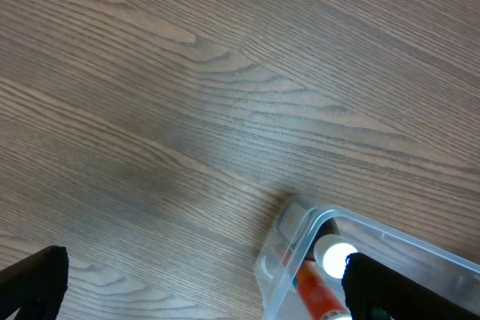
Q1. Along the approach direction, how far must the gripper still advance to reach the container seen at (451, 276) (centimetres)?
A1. 18.8

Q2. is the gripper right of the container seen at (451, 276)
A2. no

